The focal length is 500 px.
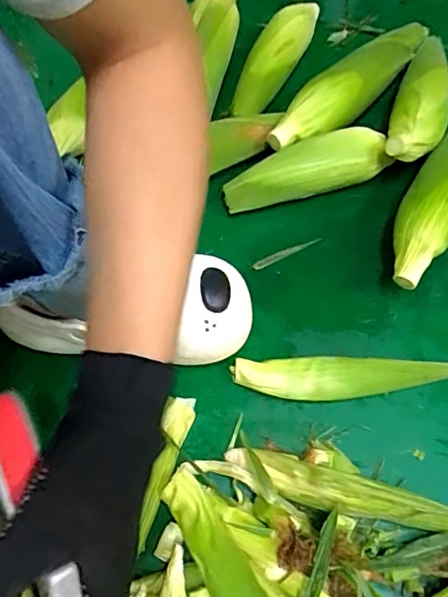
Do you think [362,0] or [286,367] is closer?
[286,367]

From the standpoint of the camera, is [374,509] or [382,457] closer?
[374,509]

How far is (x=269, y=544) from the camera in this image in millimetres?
408

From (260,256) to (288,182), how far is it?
3.68 inches

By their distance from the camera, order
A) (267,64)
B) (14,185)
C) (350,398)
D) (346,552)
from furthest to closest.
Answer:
(267,64) > (350,398) > (346,552) > (14,185)

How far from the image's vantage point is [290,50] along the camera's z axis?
2.183 ft

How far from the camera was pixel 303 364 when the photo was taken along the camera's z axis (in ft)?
1.600

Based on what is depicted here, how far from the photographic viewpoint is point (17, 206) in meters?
0.267

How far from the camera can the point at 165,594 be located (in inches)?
15.55

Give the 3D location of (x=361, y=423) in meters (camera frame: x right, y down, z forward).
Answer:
(0.137, 0.124, 0.493)

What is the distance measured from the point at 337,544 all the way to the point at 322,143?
42.0cm

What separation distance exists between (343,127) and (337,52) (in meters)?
0.224

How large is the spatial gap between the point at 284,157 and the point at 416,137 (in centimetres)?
14.6

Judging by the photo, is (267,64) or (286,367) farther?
(267,64)

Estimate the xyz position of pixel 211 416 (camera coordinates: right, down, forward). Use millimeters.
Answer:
(-11, 119, 503)

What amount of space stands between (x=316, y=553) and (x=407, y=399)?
0.186 meters

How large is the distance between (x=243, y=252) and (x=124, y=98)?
1.104 ft

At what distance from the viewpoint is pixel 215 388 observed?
516mm

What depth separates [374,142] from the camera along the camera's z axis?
0.581 meters

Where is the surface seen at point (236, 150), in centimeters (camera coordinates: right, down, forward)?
(1.7, -18.0, 62.3)

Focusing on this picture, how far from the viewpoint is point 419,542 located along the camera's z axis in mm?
425

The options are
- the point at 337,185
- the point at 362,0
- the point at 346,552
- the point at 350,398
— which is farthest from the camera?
the point at 362,0

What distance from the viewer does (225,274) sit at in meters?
0.498
